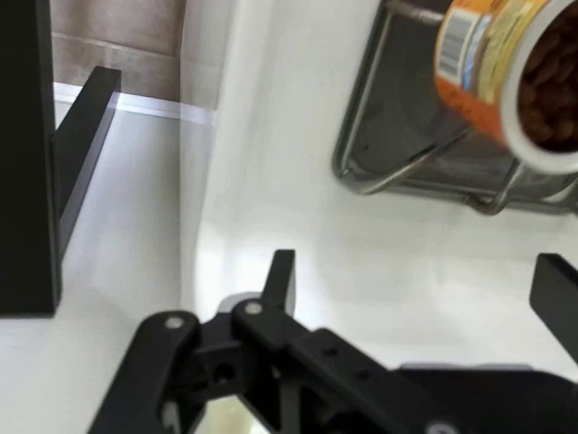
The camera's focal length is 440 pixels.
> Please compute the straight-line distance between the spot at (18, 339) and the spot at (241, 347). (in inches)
17.9
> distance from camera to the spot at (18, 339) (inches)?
18.7
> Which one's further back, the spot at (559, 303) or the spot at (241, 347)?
spot at (559, 303)
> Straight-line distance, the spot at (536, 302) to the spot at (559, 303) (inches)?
0.6
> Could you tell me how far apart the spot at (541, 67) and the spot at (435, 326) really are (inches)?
9.2
